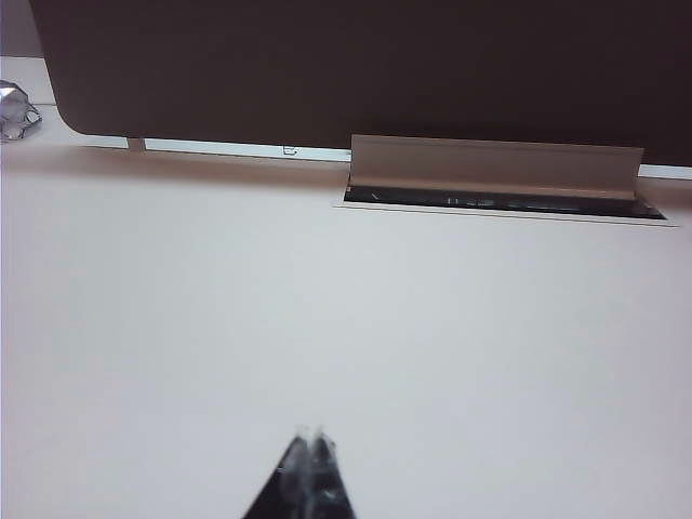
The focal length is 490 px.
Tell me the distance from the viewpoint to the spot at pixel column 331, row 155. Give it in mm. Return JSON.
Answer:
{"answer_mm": 689}
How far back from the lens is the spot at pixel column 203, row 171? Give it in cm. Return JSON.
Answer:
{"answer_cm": 64.3}
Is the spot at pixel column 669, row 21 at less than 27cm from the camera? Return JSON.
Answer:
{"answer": false}
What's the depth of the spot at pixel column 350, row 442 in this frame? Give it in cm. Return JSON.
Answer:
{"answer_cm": 28.4}
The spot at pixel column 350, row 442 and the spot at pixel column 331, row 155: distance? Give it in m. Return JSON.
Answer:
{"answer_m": 0.477}
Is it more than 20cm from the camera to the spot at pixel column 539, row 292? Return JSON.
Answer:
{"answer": true}
